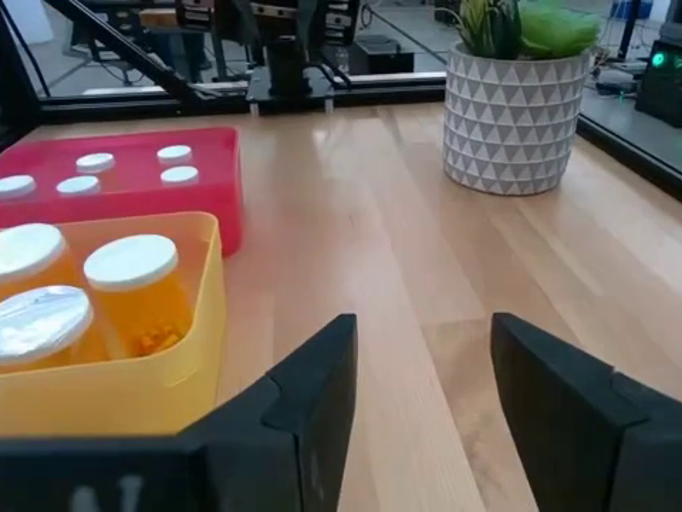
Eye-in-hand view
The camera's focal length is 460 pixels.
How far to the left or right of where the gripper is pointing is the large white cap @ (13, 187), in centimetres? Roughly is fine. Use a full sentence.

Taken left-right from the claw, the large white cap @ (13, 187) is located 28 cm to the left.

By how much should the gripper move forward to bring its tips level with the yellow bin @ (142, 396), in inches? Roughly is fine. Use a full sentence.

The approach depth from the fingertips to the yellow bin @ (142, 396) is about 3 in.

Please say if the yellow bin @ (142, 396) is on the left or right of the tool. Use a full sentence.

To line up with the yellow bin @ (142, 396), the gripper must shift left.

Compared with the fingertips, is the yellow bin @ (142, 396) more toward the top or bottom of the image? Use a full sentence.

The yellow bin @ (142, 396) is closer to the bottom edge than the fingertips.

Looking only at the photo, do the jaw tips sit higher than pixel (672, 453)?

Yes.

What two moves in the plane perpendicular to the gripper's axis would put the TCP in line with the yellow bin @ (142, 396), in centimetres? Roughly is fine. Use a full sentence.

The alignment correction needed for the yellow bin @ (142, 396) in the gripper frame is 12 cm to the left and 7 cm down.

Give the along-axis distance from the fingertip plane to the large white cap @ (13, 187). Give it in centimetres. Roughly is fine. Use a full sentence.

Only counting the approach direction, the large white cap @ (13, 187) is forward of the fingertip plane by 22 cm.

